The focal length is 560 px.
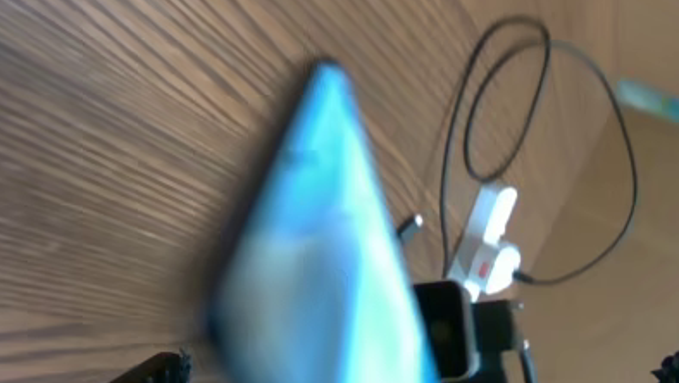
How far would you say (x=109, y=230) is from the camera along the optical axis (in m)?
0.252

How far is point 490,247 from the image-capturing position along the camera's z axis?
570mm

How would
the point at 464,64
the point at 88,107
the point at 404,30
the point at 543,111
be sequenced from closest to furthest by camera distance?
the point at 88,107 < the point at 404,30 < the point at 464,64 < the point at 543,111

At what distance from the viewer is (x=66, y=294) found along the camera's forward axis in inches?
9.79

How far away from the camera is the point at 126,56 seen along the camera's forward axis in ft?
0.740

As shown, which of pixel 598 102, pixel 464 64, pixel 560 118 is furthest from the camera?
pixel 598 102

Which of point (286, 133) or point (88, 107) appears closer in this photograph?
point (88, 107)

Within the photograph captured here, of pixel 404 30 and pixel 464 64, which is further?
pixel 464 64

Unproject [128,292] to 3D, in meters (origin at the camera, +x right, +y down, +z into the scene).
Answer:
(-0.096, 0.047, 0.274)

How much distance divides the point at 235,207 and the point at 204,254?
0.094 feet

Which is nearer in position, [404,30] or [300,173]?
[300,173]

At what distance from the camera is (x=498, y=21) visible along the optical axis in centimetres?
45.6

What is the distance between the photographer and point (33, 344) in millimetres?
246

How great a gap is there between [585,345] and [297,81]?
74.6cm

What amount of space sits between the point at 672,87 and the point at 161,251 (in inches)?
33.61

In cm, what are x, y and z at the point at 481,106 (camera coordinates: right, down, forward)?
(13.0, -7.8, 49.9)

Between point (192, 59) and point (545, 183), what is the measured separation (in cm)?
63.5

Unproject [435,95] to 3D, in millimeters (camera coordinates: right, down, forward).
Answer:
(73, -73, 422)

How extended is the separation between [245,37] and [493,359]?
0.590ft

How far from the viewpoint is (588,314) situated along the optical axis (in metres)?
0.860

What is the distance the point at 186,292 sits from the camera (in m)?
0.304

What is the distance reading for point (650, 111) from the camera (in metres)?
0.913

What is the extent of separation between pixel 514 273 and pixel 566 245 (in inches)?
14.76
